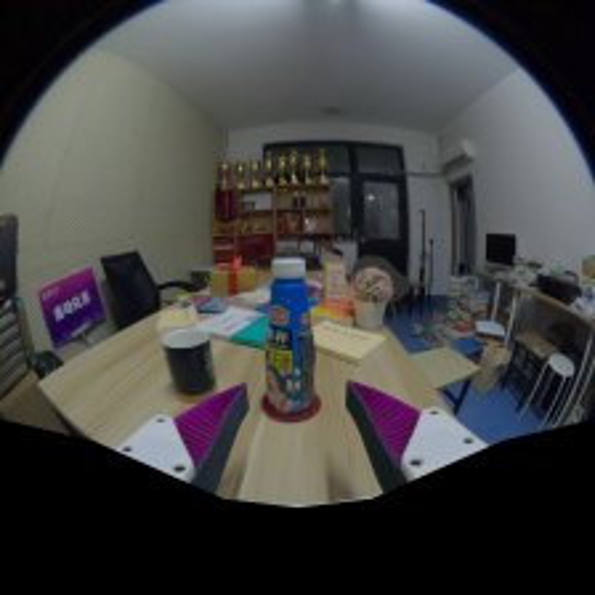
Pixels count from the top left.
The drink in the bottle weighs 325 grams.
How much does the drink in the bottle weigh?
325 grams
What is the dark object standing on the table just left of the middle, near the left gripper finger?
It is a black mug.
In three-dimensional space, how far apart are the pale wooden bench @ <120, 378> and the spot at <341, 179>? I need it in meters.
3.77
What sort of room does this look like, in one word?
Office
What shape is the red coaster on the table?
Round, like a disc
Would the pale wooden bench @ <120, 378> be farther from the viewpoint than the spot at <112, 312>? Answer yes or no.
No
